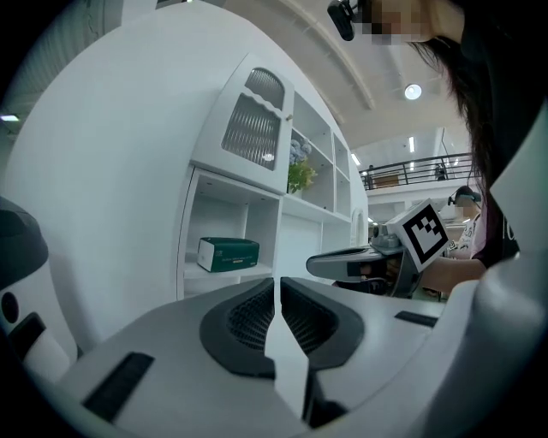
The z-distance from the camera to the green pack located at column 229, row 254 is 31.2 cm.
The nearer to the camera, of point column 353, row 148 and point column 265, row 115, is point column 265, row 115.
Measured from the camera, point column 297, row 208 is 60.2 cm away.
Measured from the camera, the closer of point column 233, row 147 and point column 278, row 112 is point column 233, row 147.
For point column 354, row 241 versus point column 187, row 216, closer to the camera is point column 187, row 216.
